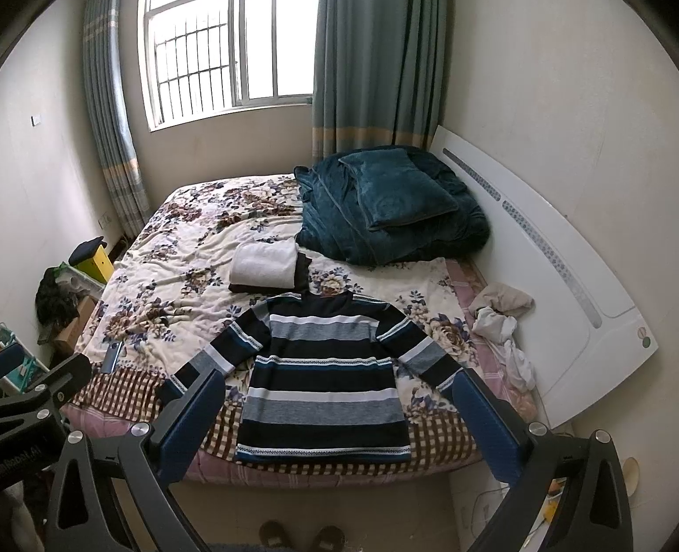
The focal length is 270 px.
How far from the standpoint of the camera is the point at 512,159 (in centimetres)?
79.0

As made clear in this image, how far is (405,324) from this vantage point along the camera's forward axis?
74.7 cm

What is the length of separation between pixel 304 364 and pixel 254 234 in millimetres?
605

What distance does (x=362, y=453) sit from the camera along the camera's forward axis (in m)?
0.487

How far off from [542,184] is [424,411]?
2.545ft

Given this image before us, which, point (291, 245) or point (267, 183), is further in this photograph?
point (267, 183)

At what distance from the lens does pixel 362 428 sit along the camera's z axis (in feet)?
1.728

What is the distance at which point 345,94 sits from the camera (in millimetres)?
1260

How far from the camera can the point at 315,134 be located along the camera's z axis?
141.6 cm

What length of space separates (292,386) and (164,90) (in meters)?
1.987

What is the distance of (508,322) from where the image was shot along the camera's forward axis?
725 mm

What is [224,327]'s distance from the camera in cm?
70.8

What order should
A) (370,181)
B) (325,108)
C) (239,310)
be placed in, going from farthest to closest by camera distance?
(325,108) → (370,181) → (239,310)

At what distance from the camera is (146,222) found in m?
1.594

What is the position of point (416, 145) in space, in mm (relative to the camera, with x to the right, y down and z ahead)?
(465, -804, 1468)

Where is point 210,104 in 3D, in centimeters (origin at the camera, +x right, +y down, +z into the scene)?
(-86.0, -115.9, 139.1)

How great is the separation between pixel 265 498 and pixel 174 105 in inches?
87.76

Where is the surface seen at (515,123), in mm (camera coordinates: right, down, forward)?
(645, -575, 725)

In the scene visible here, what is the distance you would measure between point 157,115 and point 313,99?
1100 mm

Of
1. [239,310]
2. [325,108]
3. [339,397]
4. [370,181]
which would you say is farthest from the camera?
[325,108]

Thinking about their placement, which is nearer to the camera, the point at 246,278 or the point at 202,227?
the point at 246,278

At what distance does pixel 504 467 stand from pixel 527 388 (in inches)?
29.46
